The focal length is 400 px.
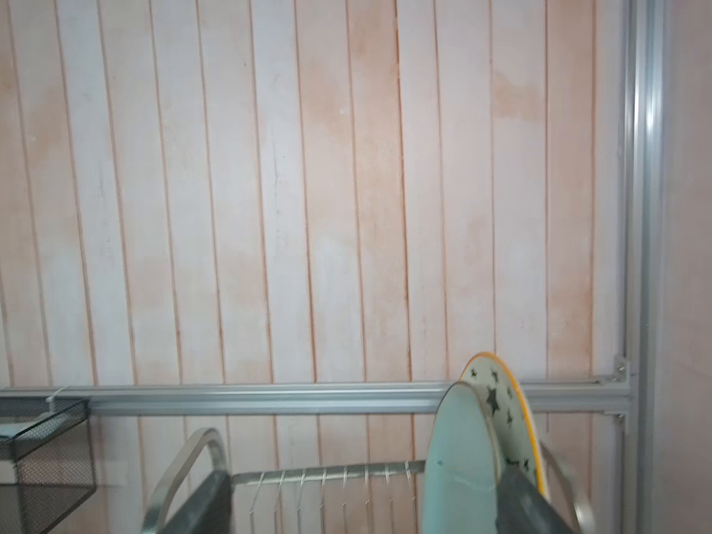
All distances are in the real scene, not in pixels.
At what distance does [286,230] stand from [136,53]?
32.2 cm

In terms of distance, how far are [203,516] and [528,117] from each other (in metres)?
0.55

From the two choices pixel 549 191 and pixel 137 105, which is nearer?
pixel 549 191

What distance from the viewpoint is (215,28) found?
1.843ft

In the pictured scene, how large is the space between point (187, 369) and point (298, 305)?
19.6 centimetres

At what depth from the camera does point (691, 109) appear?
0.41 metres

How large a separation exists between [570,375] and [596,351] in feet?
0.15

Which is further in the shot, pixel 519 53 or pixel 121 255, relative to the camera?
pixel 121 255

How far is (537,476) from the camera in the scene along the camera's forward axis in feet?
0.81

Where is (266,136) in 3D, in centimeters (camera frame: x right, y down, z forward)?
(-12.8, -17.3, 56.6)

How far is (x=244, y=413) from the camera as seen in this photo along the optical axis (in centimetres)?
55.6

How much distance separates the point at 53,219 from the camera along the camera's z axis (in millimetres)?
607

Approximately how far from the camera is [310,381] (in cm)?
58.7

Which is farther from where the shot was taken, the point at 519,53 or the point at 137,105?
the point at 137,105

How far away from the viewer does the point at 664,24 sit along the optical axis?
441 millimetres

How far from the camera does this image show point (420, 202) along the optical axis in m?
0.54

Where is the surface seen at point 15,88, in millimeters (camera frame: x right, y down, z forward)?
(-502, -248, 593)
